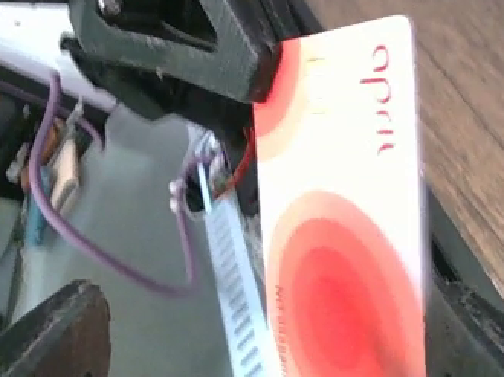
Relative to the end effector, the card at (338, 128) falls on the right.
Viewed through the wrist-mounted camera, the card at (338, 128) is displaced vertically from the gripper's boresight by 2 cm up.
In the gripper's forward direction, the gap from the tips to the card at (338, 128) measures 3 cm.
